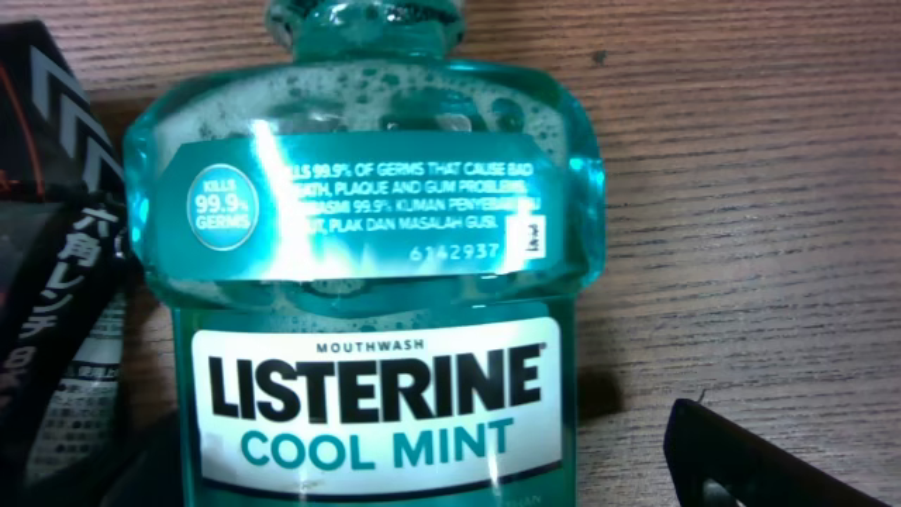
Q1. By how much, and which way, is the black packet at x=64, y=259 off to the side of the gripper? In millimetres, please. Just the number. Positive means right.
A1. -67

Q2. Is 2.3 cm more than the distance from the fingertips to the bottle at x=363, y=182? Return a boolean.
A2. false

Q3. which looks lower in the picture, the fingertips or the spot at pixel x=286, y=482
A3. the spot at pixel x=286, y=482

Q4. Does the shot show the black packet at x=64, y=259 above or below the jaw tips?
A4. above

